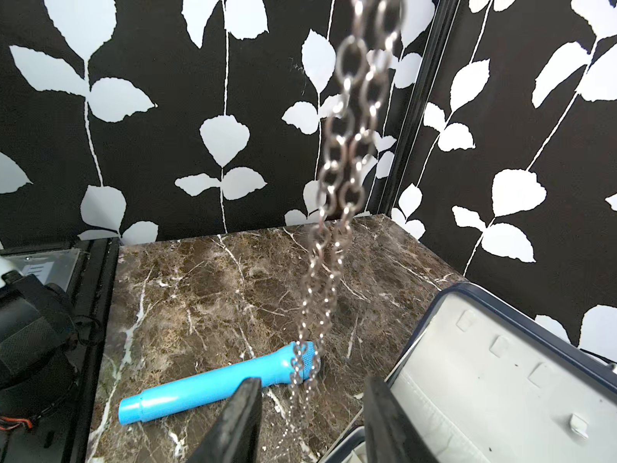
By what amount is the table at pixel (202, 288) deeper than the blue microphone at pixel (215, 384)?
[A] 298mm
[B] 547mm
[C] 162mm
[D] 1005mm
C
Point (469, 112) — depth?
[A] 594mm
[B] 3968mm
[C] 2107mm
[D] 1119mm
A
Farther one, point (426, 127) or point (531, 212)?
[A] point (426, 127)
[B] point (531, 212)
A
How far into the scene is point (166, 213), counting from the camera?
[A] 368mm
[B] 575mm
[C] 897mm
B
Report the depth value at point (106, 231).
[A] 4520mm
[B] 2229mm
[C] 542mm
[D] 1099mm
C
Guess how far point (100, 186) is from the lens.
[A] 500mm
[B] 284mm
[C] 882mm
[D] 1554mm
A
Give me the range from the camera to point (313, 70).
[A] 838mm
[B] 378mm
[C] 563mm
C
